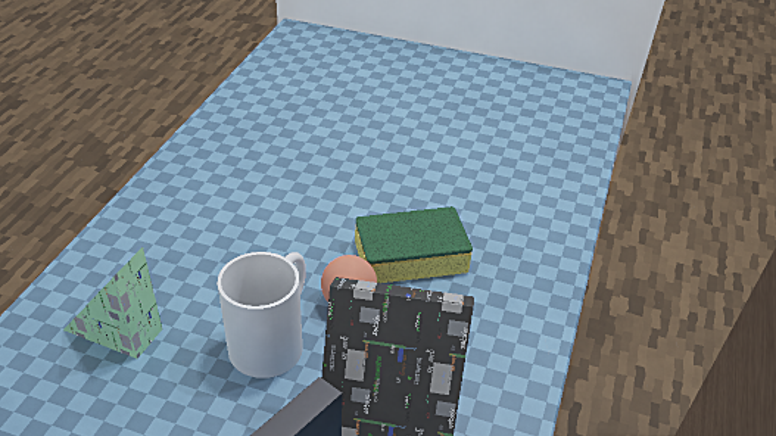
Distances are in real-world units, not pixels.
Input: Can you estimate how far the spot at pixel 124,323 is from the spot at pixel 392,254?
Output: about 27.5 cm
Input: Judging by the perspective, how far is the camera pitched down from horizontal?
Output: about 39 degrees
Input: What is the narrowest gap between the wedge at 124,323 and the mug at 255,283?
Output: about 7.1 cm
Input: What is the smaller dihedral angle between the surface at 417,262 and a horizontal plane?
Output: about 87 degrees
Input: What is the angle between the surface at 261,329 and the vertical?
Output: about 0 degrees
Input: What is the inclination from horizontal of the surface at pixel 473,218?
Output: about 0 degrees
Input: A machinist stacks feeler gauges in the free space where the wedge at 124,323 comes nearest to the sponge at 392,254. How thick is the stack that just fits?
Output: about 21.5 cm
